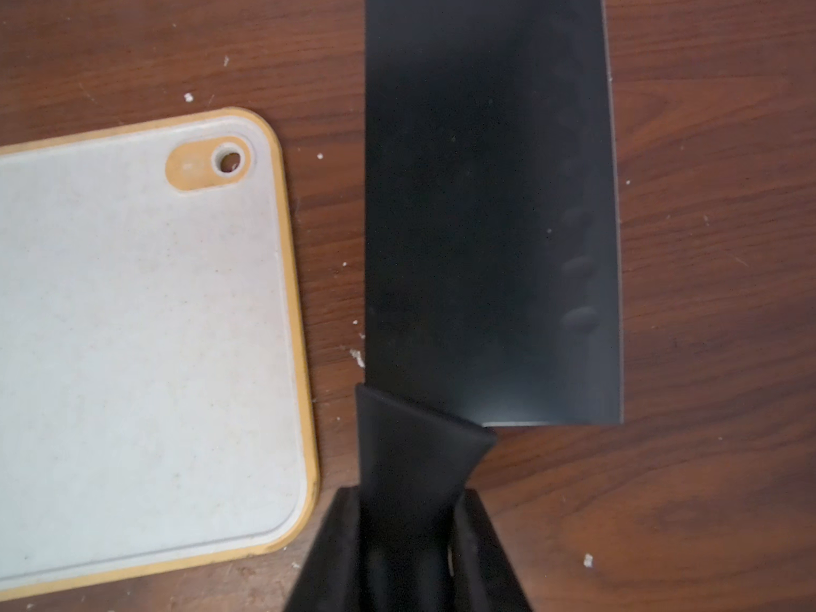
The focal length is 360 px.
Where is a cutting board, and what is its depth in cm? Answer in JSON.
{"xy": [92, 428], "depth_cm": 17.2}
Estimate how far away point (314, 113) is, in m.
0.199
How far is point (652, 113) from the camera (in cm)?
19.7
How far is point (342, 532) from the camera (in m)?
0.068
